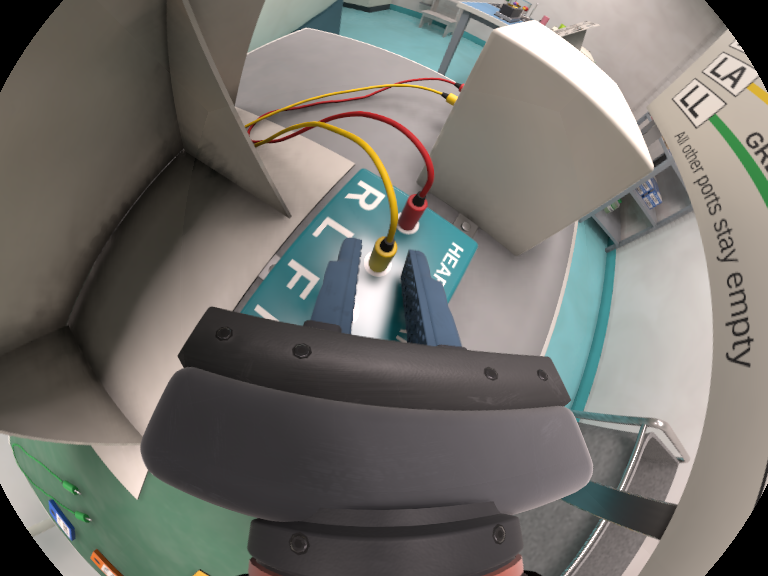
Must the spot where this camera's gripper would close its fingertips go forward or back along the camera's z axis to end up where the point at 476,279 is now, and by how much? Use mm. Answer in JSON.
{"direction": "forward", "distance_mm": 78}

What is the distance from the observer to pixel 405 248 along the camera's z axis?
17.4 centimetres

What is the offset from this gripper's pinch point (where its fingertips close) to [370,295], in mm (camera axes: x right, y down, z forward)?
(-7, 22, 10)

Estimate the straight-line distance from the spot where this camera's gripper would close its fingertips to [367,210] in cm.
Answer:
4.6

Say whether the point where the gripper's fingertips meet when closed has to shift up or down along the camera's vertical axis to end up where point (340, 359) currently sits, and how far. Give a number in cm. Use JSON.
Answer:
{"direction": "down", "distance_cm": 3.4}

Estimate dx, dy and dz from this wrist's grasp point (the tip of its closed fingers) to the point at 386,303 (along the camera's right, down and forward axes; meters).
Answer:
(0.003, 0.027, 0.011)

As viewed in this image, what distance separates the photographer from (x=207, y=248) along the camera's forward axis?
0.619 feet

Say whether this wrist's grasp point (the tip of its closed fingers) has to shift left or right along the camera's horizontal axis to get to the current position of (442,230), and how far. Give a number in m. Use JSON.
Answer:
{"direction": "right", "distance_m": 0.044}

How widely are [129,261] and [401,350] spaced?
279 millimetres

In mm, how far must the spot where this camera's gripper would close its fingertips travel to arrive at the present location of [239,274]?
123

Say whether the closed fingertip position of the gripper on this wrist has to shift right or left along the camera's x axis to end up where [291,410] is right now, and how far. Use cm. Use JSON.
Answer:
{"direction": "left", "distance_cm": 1.7}

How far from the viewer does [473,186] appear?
0.203 m

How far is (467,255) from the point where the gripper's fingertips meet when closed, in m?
0.069

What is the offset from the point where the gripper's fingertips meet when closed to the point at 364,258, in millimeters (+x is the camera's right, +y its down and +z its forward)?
(-12, -2, 15)

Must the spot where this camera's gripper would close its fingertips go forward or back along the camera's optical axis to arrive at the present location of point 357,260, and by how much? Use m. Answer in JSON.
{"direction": "back", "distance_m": 0.028}

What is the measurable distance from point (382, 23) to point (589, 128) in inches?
135.56

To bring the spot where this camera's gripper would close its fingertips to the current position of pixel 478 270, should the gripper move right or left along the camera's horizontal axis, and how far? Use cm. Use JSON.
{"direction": "right", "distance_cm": 9.0}

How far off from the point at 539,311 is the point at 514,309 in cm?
3.5

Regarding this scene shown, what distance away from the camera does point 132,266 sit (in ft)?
0.551

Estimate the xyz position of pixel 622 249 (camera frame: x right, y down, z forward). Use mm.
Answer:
(1768, -285, 1336)
